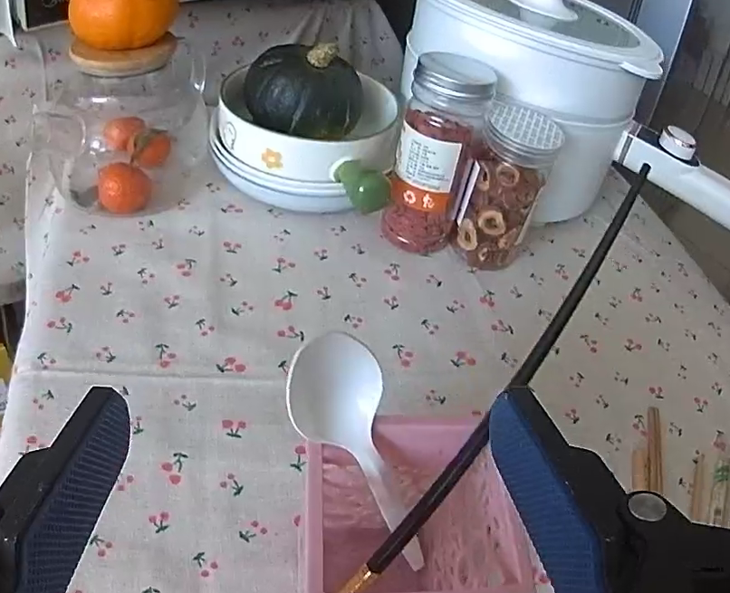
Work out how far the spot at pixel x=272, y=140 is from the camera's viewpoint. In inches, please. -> 15.4 inches.
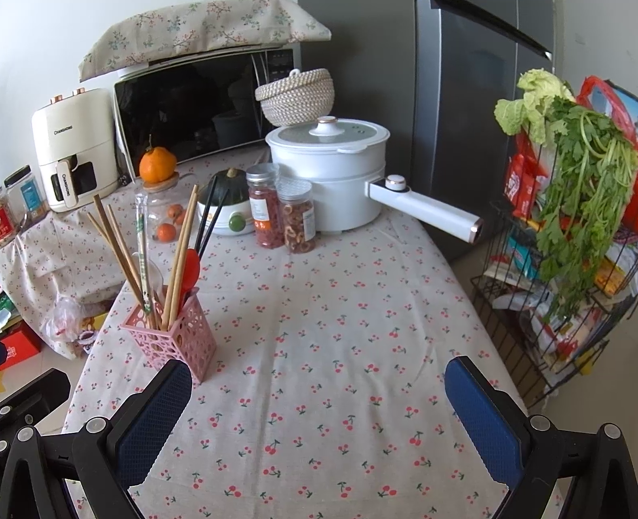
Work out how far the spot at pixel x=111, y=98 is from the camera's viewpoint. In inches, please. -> 22.6 inches.
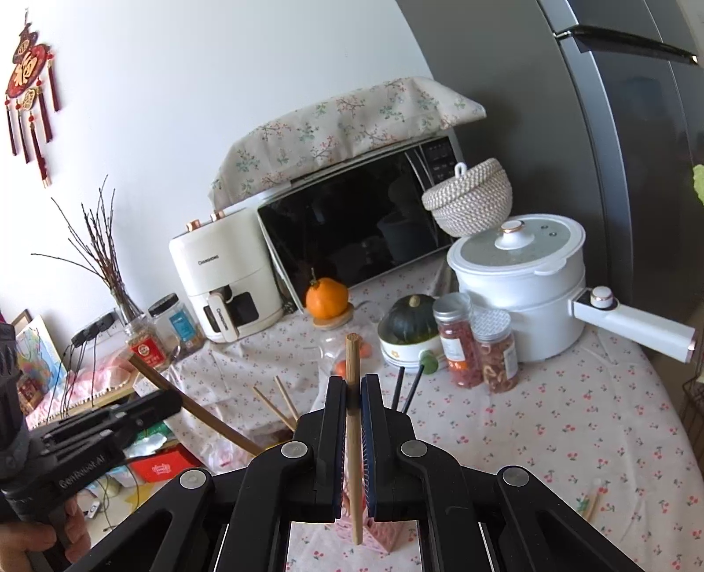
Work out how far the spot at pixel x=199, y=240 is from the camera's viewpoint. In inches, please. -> 26.9 inches.
